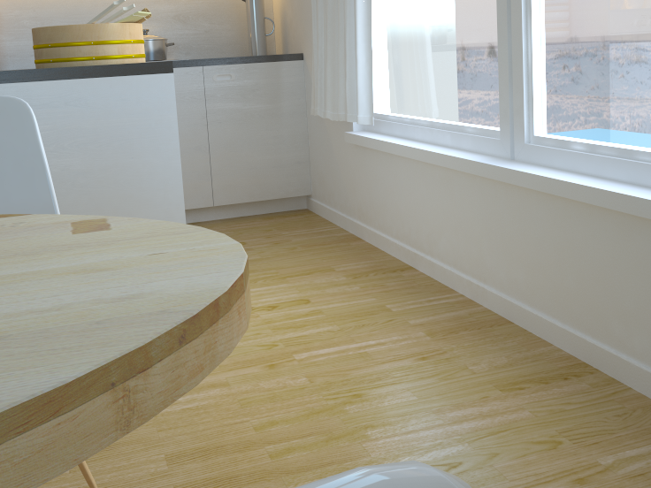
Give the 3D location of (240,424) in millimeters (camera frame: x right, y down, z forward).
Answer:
(-223, 469, 2107)

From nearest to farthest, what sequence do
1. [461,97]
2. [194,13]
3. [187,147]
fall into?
[461,97]
[187,147]
[194,13]

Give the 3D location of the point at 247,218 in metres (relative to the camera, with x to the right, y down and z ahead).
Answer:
(-0.46, -0.15, 4.63)

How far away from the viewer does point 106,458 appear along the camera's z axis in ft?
6.49

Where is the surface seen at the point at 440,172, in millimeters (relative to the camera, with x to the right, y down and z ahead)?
(453, -282, 3085)

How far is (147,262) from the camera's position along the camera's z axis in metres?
0.90

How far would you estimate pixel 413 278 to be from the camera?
10.7 ft

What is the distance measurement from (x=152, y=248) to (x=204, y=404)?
1.36 metres

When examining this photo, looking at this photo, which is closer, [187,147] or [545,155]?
[545,155]

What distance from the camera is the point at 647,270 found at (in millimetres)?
2054

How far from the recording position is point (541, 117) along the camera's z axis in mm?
2540

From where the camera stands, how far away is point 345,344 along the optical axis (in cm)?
261

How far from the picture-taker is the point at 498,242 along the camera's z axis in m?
2.74

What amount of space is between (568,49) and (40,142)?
1568 mm

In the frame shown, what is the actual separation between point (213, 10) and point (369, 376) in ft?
10.7

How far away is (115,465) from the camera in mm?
1940

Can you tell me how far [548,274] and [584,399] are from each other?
0.47 metres

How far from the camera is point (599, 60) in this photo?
223 centimetres

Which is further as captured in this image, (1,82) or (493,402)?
(1,82)

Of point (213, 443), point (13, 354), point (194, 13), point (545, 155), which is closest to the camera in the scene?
point (13, 354)

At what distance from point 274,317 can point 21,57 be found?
270 centimetres

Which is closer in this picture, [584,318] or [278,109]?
[584,318]

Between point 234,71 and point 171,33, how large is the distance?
0.69 m
